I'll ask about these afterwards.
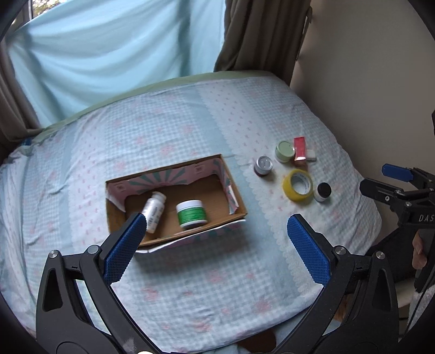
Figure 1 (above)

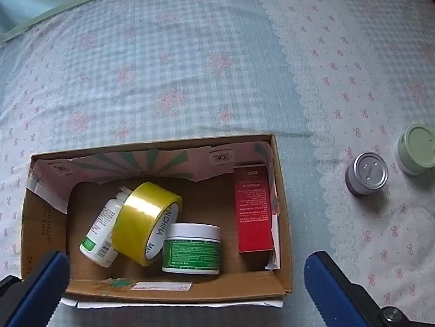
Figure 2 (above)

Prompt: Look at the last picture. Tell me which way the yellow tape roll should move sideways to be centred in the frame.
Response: right

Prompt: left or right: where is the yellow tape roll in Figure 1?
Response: right

